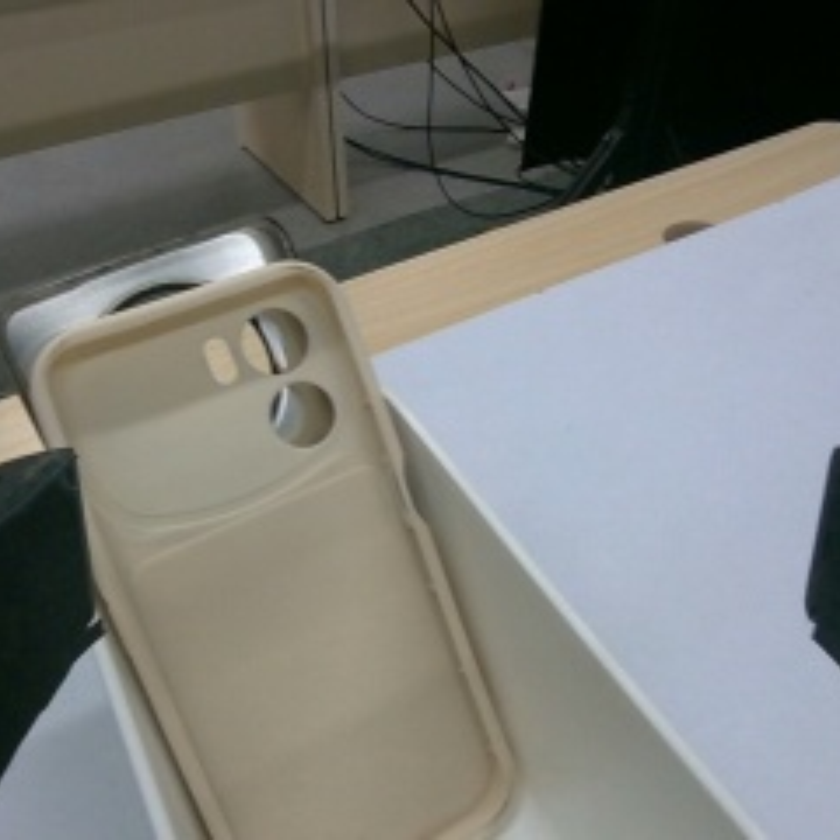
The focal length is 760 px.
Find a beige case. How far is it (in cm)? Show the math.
Location: (278, 603)
Opposite edges: (117, 640), (426, 527)
Apparent size = √((426 − 117)² + (640 − 527)²) = 329 px
Actual size ≈ 8.4 cm
Depth = focal length × actual size ÷ apparent size = 760 × 8.4 ÷ 329 = 19.4 cm
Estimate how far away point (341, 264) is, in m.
1.68
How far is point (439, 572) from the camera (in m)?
0.21
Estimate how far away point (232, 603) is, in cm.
19.7
